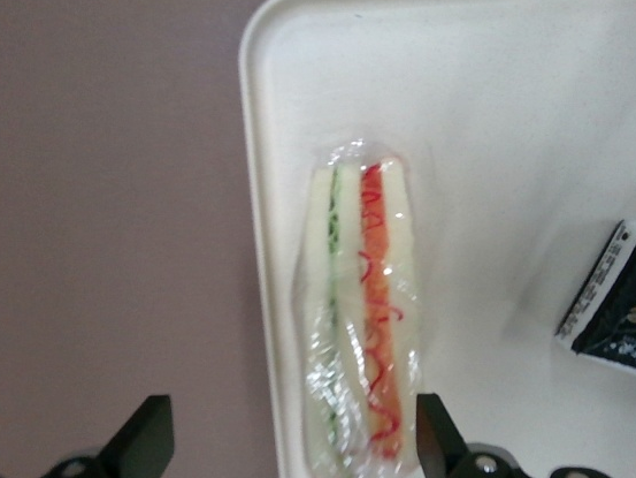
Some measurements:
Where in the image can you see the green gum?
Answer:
I can't find the green gum in this picture.
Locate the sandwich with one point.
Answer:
(364, 323)
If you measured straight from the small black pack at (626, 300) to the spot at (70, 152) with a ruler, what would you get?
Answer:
305 mm
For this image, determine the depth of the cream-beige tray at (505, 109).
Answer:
222 mm
